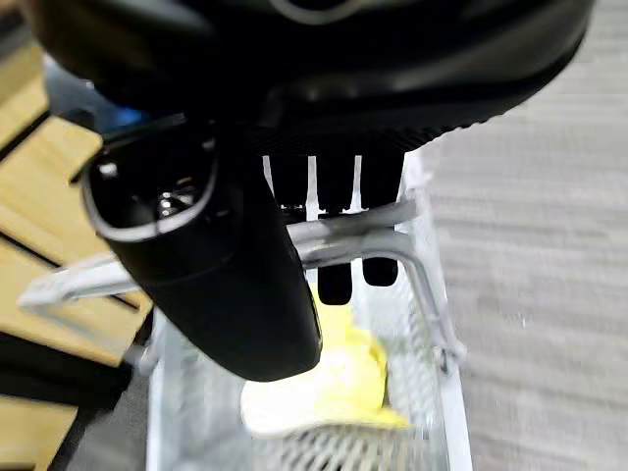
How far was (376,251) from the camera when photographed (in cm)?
9.6

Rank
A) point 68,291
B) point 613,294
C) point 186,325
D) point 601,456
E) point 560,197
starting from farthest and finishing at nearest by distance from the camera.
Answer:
point 560,197
point 613,294
point 601,456
point 68,291
point 186,325

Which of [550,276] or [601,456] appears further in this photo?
[550,276]

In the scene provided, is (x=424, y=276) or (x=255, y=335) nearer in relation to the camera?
(x=255, y=335)

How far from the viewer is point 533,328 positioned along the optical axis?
1.772ft

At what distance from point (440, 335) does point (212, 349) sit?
0.13 meters

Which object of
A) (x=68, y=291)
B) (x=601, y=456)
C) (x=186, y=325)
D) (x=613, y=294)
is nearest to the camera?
(x=186, y=325)

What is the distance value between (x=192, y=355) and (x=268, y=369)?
0.26 m

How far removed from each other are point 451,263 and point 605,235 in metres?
0.32

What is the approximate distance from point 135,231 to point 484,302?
0.66 m

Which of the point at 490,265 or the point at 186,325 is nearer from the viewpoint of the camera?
the point at 186,325

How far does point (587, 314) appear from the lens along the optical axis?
53.3 cm

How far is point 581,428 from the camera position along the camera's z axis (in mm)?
445

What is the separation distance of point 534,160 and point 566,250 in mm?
287

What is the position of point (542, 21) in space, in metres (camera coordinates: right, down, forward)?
(0.036, -0.035, 0.045)

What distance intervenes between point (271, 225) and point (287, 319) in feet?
0.08

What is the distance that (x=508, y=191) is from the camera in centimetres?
72.8

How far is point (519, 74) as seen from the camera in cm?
4.9

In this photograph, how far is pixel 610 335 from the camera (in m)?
0.51

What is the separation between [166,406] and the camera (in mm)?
262

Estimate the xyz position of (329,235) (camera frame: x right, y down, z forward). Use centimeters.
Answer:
(0.5, -0.3, 9.3)

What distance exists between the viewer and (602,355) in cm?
49.2

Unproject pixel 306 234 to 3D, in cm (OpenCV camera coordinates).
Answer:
(-0.2, -0.4, 9.4)
